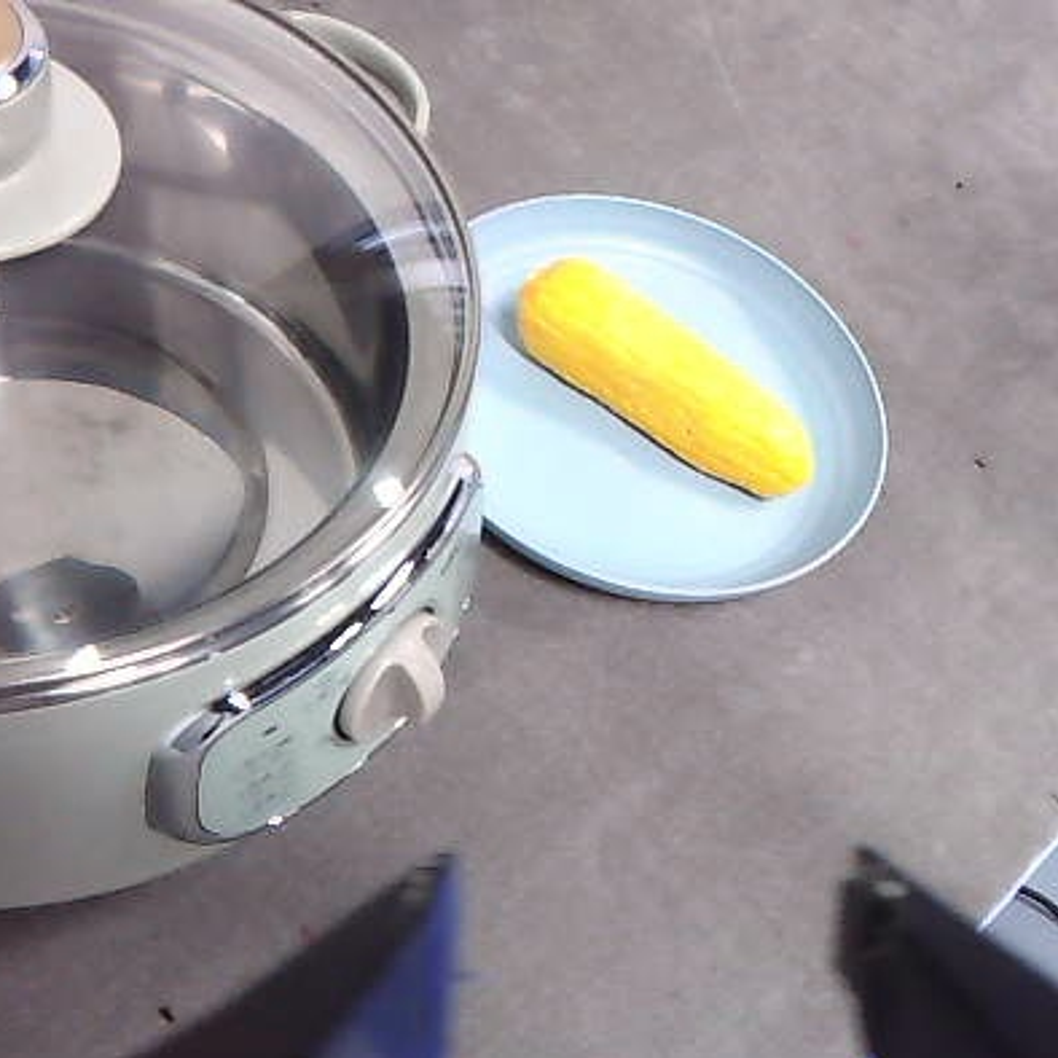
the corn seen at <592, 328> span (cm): 13.1
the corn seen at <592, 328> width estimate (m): 0.041
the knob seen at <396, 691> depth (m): 0.317
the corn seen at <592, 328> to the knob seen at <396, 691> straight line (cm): 20.4
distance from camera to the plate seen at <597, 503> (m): 0.462
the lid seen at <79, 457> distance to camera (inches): 14.8
